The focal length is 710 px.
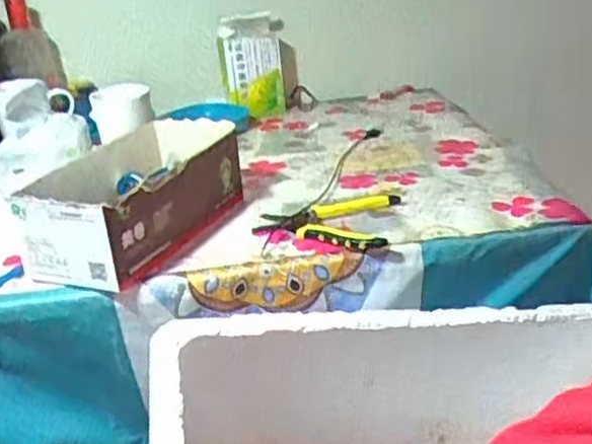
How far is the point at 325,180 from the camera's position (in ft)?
2.969

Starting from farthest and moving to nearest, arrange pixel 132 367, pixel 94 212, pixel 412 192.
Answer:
pixel 412 192 > pixel 132 367 > pixel 94 212

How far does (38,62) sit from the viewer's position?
3.666ft

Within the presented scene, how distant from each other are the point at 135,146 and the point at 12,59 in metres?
0.349

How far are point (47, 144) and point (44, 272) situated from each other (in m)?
0.239

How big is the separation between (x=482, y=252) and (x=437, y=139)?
12.42 inches

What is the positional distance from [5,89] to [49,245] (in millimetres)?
425

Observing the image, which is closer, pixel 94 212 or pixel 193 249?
pixel 94 212

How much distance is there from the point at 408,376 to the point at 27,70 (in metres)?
0.766

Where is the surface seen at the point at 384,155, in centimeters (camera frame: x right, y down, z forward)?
(12.1, -9.1, 96.3)

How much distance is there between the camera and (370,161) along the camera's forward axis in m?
0.950

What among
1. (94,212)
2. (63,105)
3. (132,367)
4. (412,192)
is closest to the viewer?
(94,212)

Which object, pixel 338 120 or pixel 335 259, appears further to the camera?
pixel 338 120

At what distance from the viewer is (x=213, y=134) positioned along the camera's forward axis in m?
0.850

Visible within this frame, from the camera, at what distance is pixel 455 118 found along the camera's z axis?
3.587ft

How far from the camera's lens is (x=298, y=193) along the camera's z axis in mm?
879

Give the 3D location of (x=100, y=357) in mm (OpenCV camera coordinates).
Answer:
(-207, 143, 763)

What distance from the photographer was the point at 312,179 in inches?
36.03

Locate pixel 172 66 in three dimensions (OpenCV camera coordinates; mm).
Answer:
(-219, -277, 1276)

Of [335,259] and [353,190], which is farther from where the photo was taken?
[353,190]

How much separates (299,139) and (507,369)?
1.605ft

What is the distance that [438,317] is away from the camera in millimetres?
671

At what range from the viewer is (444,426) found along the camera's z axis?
793 millimetres
